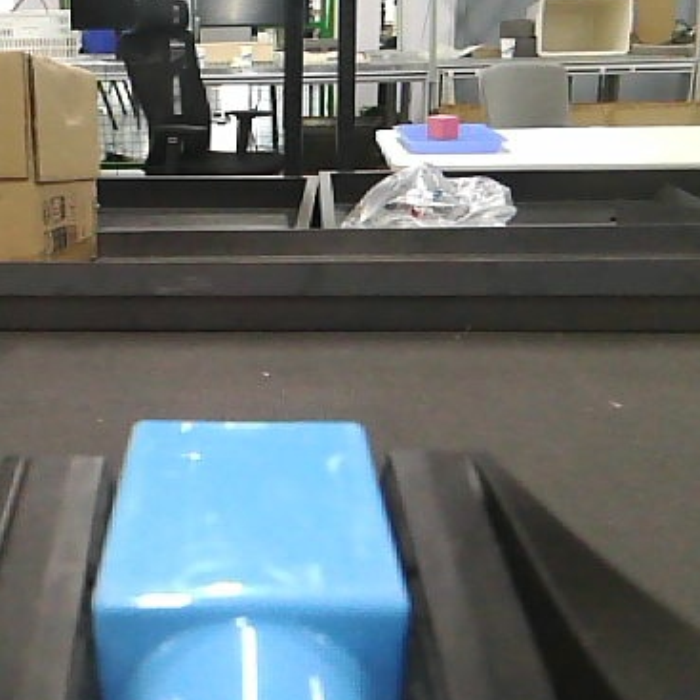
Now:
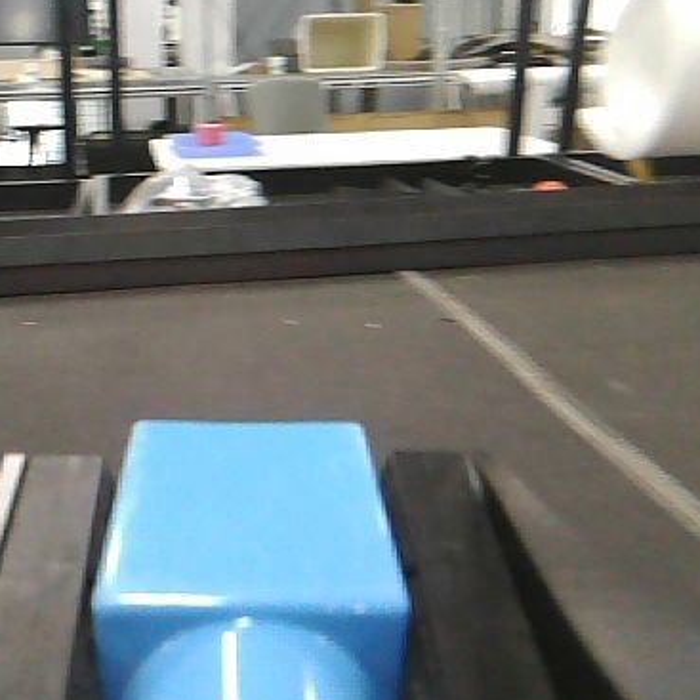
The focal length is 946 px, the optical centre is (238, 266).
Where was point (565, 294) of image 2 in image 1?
out of view
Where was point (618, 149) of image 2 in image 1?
out of view
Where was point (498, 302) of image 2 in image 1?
out of view
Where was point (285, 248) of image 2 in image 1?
[586, 291]
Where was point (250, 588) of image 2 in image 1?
moved
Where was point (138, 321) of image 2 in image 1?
[400, 380]
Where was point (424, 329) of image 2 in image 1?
out of view
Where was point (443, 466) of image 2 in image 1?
on the gripper
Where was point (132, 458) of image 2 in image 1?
on the gripper
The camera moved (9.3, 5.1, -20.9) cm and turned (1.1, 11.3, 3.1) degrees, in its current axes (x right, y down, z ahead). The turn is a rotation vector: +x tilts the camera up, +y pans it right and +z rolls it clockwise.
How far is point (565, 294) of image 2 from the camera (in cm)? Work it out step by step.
In image 1: out of view, so can't triangulate
Estimated depth ~ 110.1 cm
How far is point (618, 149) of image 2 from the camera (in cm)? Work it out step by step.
In image 1: out of view, so can't triangulate
Estimated depth ~ 176.0 cm
